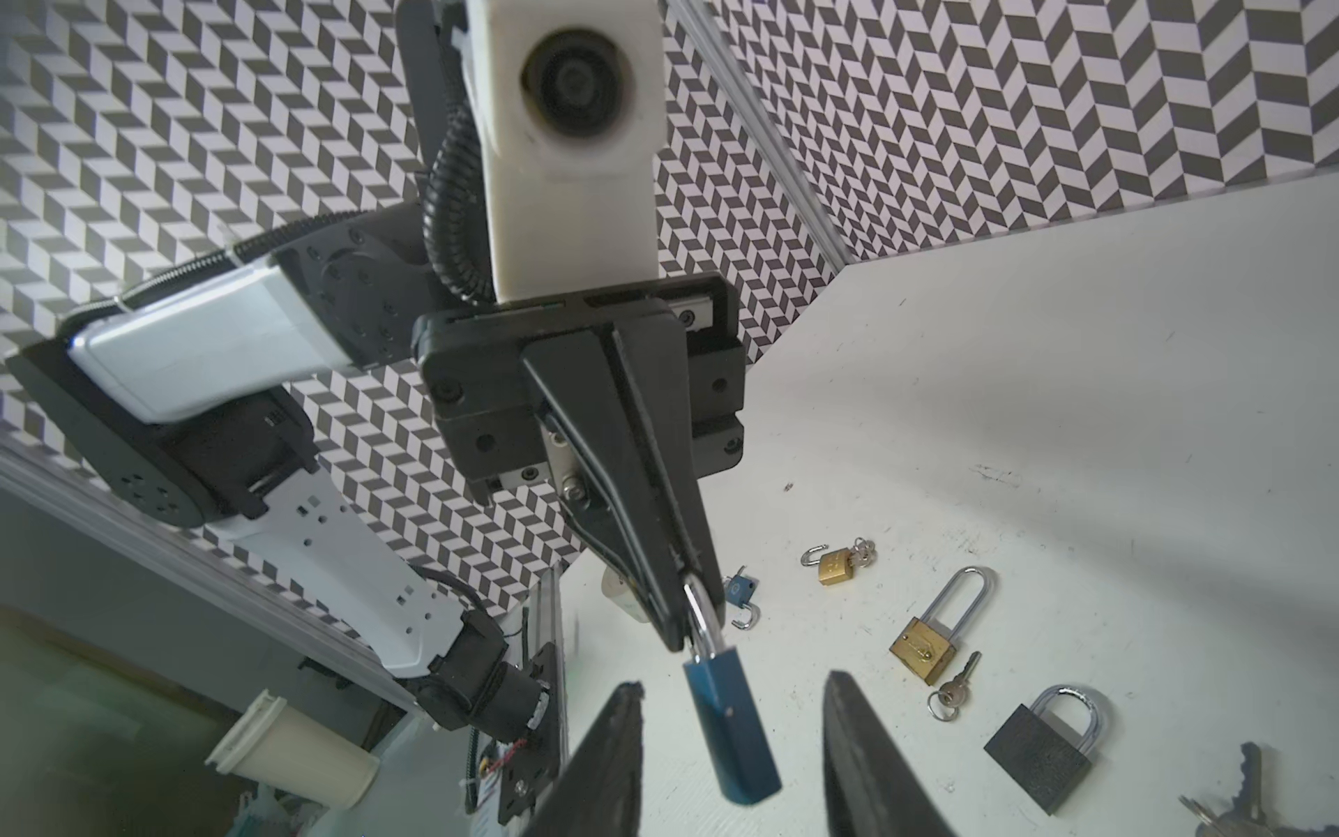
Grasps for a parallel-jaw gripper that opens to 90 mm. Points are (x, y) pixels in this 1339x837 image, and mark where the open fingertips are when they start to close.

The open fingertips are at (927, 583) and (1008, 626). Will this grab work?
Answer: No

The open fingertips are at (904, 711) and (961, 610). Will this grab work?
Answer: Yes

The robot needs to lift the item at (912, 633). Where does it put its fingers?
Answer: [[902, 688], [953, 620]]

